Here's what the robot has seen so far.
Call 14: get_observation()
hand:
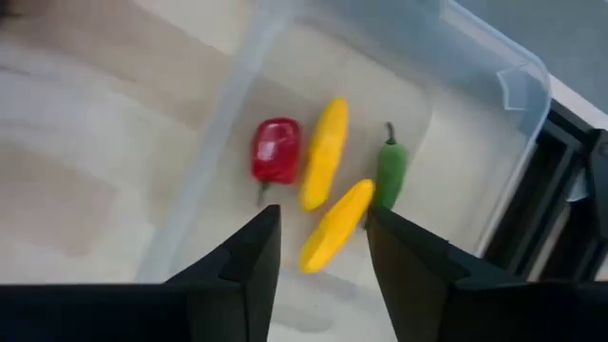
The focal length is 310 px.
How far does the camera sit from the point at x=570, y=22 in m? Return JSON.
{"result_m": 0.210}
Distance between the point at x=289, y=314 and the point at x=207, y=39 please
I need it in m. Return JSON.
{"result_m": 0.167}
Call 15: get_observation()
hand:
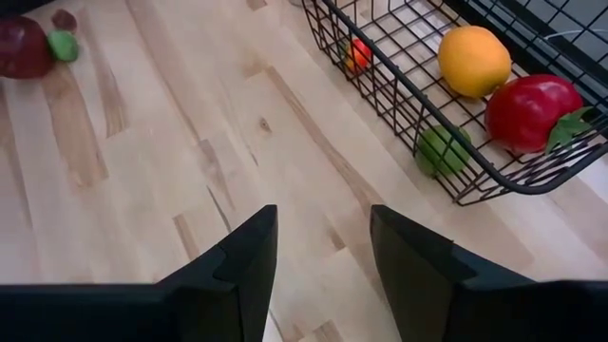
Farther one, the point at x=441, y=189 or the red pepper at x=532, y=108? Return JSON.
{"result": "point at x=441, y=189"}
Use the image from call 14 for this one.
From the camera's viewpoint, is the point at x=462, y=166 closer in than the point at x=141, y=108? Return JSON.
{"result": false}
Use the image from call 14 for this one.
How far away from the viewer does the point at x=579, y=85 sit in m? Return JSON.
{"result_m": 0.214}
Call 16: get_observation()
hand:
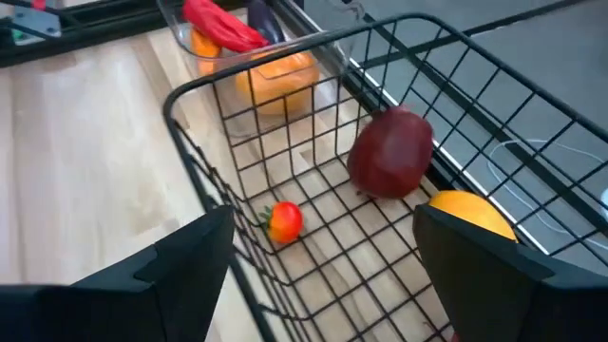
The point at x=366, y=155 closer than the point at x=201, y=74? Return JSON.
{"result": true}
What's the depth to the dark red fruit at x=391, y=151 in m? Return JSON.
{"result_m": 0.251}
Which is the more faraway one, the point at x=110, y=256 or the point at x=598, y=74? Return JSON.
{"result": "point at x=598, y=74"}
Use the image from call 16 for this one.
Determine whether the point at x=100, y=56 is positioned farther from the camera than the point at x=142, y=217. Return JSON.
{"result": true}
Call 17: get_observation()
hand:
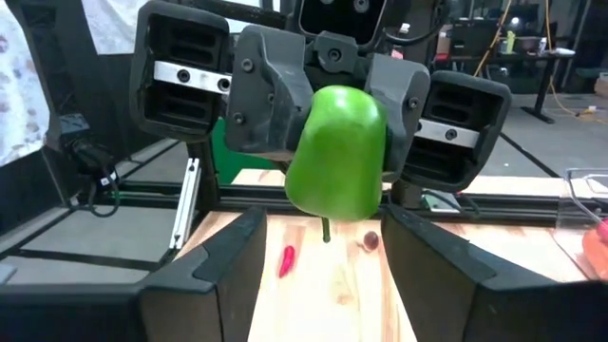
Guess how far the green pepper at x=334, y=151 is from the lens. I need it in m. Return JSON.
{"result_m": 0.085}
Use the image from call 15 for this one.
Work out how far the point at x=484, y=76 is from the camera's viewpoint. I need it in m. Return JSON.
{"result_m": 0.289}
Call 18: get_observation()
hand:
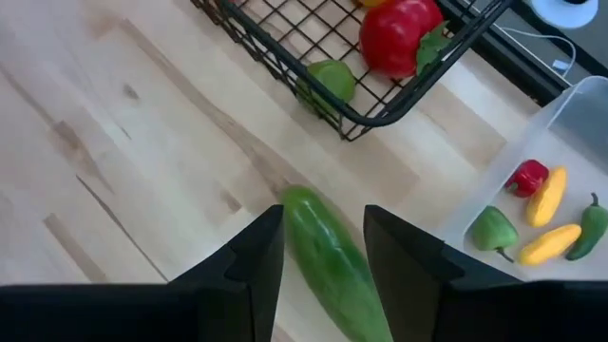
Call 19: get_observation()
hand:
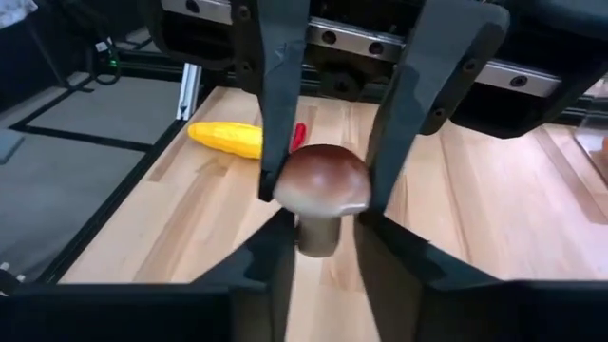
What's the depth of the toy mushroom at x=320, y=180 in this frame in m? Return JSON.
{"result_m": 0.084}
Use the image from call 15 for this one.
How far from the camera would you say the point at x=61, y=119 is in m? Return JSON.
{"result_m": 0.366}
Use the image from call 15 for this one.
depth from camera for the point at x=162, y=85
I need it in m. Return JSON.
{"result_m": 0.374}
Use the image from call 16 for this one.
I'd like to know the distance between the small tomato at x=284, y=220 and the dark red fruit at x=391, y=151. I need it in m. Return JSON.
{"result_m": 0.103}
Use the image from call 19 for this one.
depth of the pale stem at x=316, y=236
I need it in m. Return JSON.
{"result_m": 0.096}
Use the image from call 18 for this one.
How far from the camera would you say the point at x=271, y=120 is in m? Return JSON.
{"result_m": 0.289}
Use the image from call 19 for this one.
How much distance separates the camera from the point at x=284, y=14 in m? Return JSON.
{"result_m": 0.100}
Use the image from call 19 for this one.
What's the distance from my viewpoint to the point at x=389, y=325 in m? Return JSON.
{"result_m": 0.080}
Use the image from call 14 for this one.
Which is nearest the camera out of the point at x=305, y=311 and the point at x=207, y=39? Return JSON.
{"result": "point at x=207, y=39"}
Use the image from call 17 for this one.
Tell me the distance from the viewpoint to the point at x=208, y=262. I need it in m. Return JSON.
{"result_m": 0.066}
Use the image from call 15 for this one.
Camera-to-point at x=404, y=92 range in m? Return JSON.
{"result_m": 0.340}
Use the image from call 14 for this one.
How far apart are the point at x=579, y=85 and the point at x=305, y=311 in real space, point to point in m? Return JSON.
{"result_m": 0.243}
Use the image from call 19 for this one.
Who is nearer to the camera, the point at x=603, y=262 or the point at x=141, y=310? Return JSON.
{"result": "point at x=141, y=310"}
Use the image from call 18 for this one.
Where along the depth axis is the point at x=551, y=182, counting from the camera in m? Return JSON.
{"result_m": 0.266}
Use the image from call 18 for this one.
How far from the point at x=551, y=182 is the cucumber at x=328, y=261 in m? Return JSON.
{"result_m": 0.210}
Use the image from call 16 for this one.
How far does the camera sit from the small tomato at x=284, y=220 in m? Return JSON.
{"result_m": 0.243}
